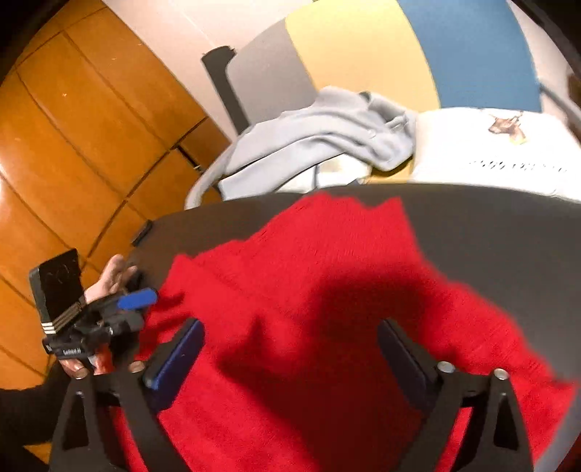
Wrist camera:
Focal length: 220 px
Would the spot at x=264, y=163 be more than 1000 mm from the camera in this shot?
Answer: No
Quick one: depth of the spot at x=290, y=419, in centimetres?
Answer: 12.4 cm
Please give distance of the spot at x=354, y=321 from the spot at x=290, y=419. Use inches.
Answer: 3.4 in
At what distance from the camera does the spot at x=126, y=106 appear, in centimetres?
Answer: 77.4 cm
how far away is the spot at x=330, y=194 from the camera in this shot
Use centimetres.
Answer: 27.7 cm
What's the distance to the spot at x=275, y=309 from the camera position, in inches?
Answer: 7.6 in
